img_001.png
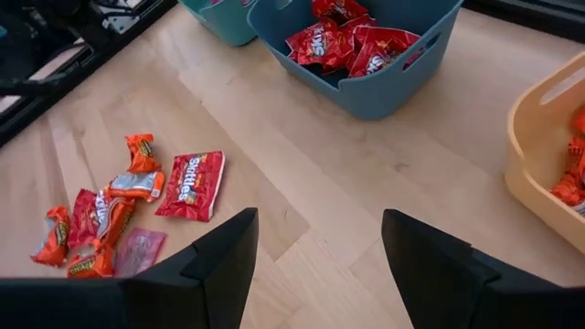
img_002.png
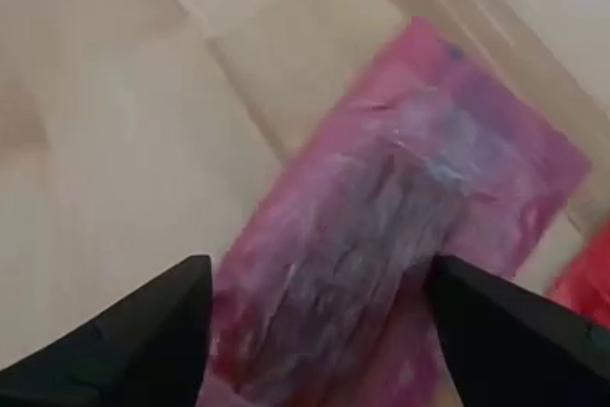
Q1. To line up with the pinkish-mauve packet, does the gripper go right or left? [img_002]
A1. right

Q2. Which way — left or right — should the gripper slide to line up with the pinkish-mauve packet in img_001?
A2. left

